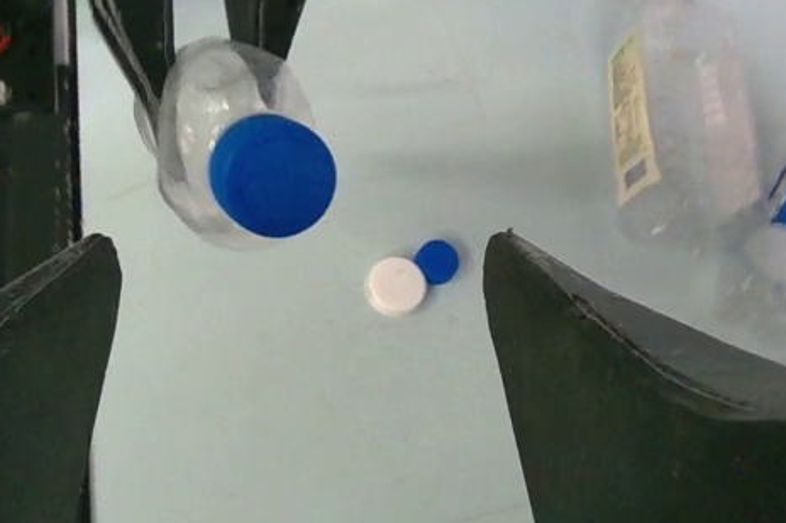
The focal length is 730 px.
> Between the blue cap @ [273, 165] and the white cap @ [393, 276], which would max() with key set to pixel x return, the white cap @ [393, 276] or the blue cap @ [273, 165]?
the white cap
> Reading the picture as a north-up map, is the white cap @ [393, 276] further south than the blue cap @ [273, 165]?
yes
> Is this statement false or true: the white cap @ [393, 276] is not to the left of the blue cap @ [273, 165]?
true
